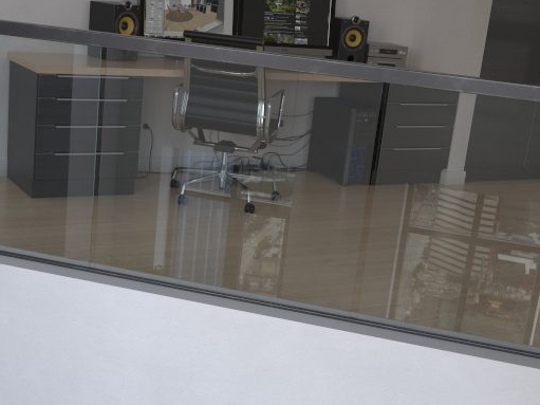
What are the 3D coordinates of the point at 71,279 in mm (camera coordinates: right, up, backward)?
(-744, -289, -3466)

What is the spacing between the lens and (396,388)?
3.24 meters

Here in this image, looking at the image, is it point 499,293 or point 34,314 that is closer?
point 499,293

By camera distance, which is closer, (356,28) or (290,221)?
(290,221)

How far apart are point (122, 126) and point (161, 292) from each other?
622mm

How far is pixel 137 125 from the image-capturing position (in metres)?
3.38

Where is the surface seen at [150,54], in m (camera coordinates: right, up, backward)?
(-0.42, 0.52, -3.31)

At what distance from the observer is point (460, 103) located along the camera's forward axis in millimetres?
3089

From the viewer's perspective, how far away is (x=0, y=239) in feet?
11.9

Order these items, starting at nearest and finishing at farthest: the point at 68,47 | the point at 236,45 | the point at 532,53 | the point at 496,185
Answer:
the point at 496,185, the point at 68,47, the point at 236,45, the point at 532,53

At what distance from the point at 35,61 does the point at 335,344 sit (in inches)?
58.8

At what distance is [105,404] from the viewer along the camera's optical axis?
3547 mm

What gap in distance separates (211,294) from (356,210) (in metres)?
0.63

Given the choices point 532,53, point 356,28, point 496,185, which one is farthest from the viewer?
point 532,53

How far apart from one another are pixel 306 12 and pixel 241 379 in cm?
351

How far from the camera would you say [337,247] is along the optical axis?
10.8 ft

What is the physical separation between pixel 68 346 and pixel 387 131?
145 cm

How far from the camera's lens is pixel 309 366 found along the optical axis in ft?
10.8

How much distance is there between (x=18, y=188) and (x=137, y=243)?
0.52 metres

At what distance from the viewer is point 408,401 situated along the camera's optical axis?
324cm

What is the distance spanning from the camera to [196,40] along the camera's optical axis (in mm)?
5262

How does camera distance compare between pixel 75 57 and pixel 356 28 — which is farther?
pixel 356 28

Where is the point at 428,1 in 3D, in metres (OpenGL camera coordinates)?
(1.13, 1.44, -6.85)
